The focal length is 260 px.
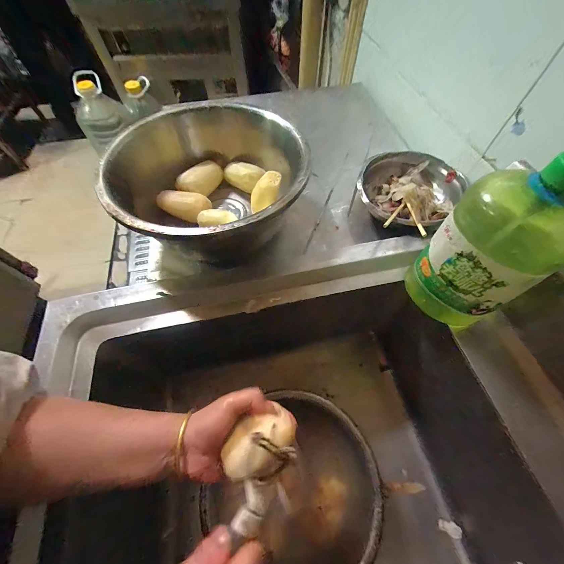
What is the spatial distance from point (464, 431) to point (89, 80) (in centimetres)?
223.9

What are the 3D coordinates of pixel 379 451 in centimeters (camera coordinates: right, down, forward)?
(20.8, 36.1, 54.9)

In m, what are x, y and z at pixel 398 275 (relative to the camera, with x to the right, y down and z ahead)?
(0.189, -0.010, 0.417)

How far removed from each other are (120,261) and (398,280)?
4.807ft

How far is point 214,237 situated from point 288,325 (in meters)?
0.221

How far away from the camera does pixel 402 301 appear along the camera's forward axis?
46.1cm

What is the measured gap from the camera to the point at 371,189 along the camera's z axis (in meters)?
0.556

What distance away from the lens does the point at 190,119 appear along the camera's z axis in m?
0.519

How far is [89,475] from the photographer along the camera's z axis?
0.816ft

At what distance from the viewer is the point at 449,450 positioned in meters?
0.506

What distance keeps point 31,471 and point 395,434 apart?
58.6cm

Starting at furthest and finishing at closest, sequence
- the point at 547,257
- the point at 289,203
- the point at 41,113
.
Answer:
the point at 41,113 → the point at 289,203 → the point at 547,257

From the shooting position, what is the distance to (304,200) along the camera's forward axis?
0.545 metres

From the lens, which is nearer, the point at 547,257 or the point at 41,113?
the point at 547,257

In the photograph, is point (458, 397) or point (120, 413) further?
point (458, 397)

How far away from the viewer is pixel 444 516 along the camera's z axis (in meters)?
0.452

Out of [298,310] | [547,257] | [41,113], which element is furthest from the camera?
[41,113]

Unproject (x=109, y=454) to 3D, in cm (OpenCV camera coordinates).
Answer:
(-17.2, 17.2, 25.7)

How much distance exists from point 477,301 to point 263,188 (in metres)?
0.363

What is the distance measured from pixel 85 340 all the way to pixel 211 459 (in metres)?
0.252

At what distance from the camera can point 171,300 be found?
392mm

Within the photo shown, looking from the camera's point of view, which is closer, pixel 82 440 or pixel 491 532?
pixel 82 440

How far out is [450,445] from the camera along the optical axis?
0.508 meters
